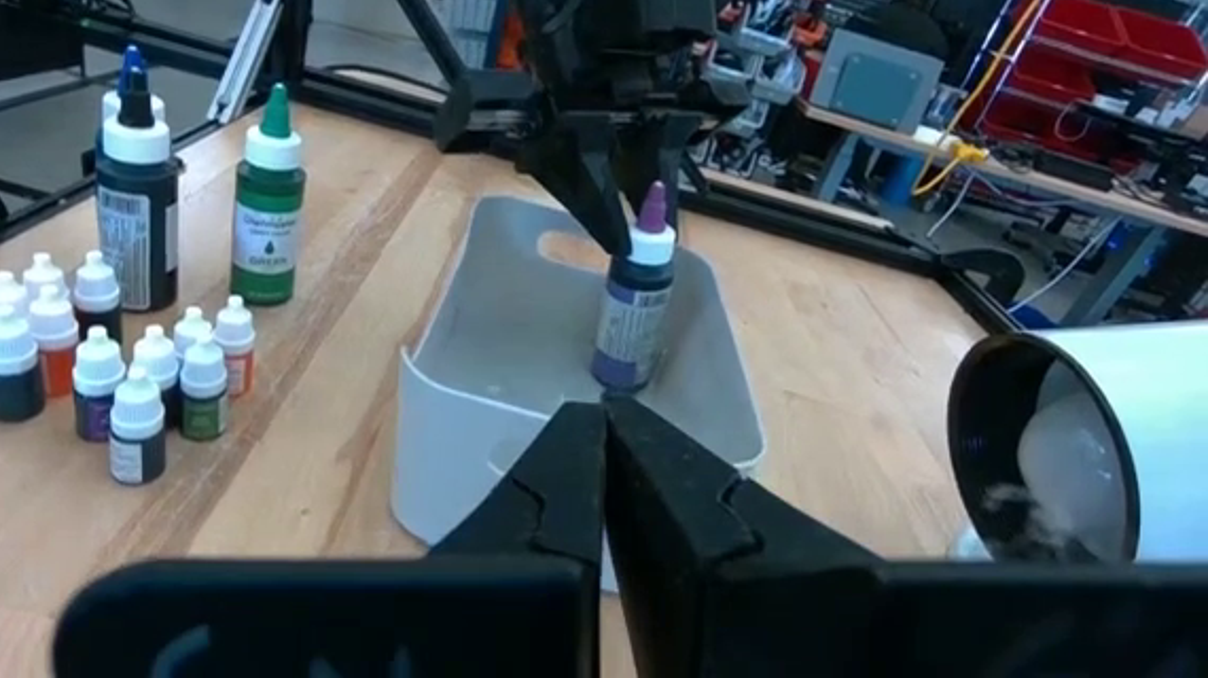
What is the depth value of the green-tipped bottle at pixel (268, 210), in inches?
It's about 14.1 inches away.
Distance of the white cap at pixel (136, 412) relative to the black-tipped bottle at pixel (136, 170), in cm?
About 12.7 centimeters, straight-line.
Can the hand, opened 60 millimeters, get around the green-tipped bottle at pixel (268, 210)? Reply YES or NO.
YES.
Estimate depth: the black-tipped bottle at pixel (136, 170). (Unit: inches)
Around 12.5 inches.
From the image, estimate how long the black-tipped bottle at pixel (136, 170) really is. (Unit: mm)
It comes to about 118 millimeters.
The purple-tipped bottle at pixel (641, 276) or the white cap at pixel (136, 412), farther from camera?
It would be the purple-tipped bottle.
